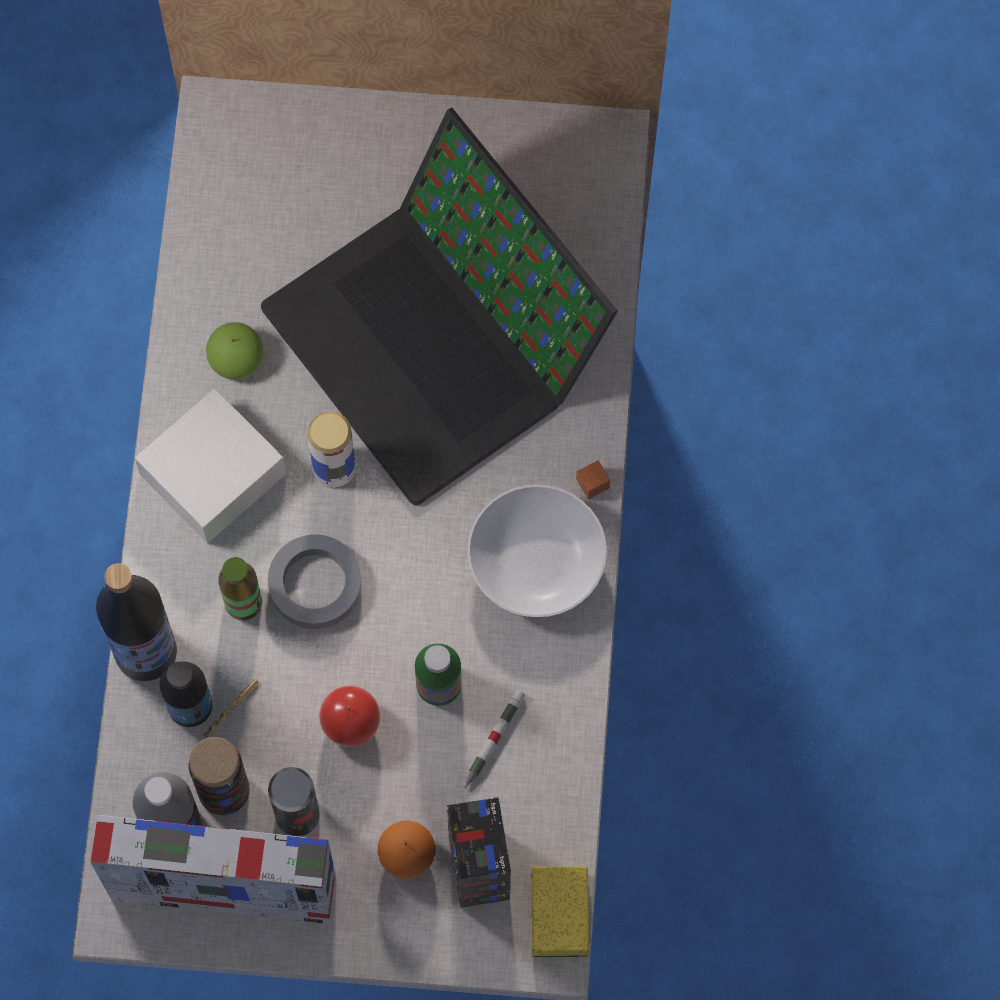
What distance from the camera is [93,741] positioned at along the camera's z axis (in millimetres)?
4672

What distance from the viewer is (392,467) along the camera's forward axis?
389.4 centimetres

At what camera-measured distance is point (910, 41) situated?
198.75 inches

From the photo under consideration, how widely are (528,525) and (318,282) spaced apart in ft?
1.356

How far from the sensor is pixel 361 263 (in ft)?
13.065

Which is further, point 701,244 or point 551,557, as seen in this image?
point 701,244

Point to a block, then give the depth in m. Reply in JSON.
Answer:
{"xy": [593, 479], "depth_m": 3.870}

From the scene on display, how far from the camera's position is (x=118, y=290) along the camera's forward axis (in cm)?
490.5

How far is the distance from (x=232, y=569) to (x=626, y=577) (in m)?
1.150

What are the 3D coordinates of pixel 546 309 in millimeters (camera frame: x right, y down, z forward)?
(57, -232, 3857)

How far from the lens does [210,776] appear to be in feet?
11.899

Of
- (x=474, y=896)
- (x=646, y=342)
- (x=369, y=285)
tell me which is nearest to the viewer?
(x=474, y=896)

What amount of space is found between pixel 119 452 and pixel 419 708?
3.827 ft

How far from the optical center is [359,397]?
3.924m

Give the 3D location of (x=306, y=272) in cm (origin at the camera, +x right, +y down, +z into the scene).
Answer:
(-24.3, -28.6, 397.8)

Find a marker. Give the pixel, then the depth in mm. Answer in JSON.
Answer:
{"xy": [495, 736], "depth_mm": 3783}

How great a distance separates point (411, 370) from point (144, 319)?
105.8 centimetres

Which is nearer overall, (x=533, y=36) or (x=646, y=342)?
(x=533, y=36)

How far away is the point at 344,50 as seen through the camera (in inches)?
156.52
